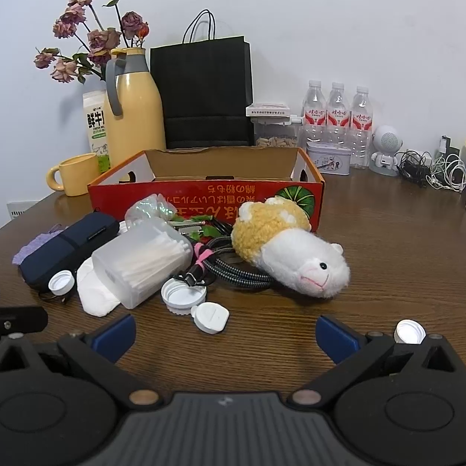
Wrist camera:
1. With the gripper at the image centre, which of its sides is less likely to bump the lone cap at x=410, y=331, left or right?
left
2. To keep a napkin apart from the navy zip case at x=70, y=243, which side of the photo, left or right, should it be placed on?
right
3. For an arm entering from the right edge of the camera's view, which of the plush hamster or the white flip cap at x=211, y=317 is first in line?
the plush hamster
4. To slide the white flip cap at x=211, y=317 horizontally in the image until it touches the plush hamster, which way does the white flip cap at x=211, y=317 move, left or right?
right
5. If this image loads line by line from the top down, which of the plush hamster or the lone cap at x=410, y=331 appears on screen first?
the plush hamster
